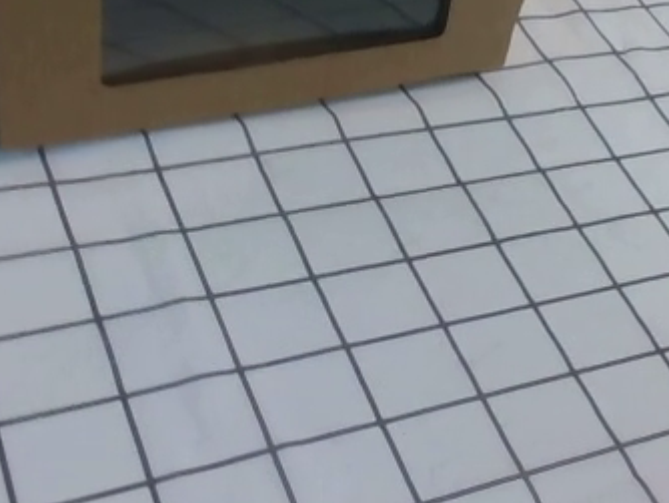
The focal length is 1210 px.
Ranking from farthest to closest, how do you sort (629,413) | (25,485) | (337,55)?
(337,55) > (629,413) > (25,485)

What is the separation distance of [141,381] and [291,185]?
122mm

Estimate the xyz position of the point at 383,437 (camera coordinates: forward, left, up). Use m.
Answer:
(0.473, -0.019, -0.072)

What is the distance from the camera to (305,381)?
48.3cm

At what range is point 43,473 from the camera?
0.441 metres

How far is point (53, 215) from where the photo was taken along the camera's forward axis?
51.4cm

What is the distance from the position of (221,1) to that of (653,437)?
0.257 metres

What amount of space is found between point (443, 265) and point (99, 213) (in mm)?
148

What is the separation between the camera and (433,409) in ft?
1.594

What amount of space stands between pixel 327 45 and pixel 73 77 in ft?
0.396

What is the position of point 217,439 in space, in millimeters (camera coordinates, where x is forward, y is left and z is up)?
(461, 43, -69)

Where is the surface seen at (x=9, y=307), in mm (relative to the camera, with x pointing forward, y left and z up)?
(482, 124, -21)

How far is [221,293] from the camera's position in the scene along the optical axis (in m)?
0.504

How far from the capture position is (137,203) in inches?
20.72

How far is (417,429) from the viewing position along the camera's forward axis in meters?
0.478

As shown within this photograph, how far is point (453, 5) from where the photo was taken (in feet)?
1.888

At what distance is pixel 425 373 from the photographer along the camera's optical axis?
0.496 metres

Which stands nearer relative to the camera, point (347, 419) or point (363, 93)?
point (347, 419)

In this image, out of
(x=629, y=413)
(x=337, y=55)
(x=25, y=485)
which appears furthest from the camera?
(x=337, y=55)

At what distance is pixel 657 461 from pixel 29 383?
24.5 centimetres

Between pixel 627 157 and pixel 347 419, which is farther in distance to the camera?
pixel 627 157

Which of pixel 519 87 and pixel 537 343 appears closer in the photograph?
pixel 537 343
